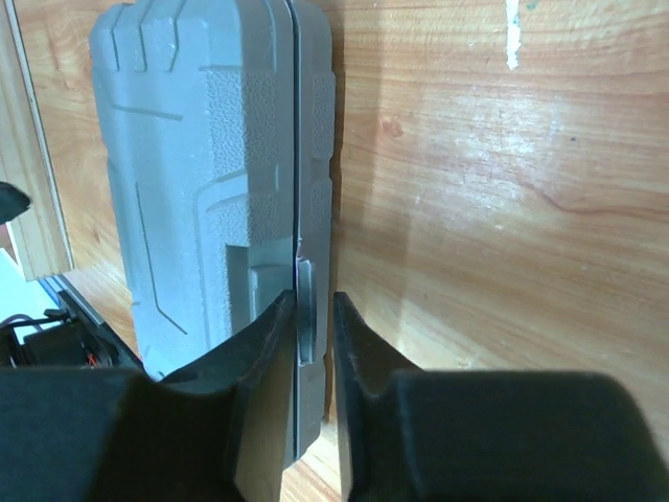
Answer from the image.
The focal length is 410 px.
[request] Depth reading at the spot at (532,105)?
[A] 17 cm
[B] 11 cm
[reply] [B]
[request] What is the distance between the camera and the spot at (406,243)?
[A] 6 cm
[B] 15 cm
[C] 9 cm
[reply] [B]
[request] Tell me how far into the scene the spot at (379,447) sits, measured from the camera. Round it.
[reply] 4 cm
